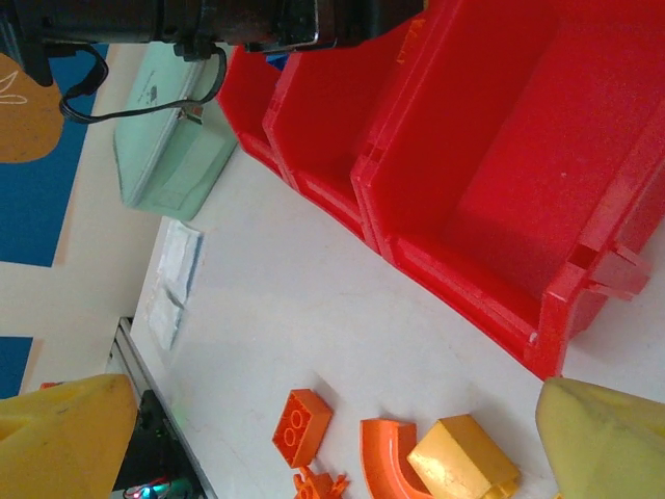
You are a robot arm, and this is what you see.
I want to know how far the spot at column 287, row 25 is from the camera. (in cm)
Looks like 18.9 cm.
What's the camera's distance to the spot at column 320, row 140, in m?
Somewhere near 0.326 m.
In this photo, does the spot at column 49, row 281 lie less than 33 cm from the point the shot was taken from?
No
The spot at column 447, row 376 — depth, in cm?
Close to 24.9 cm.
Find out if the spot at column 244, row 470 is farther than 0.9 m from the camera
No
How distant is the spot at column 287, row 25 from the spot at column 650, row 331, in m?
I'd say 0.215 m.
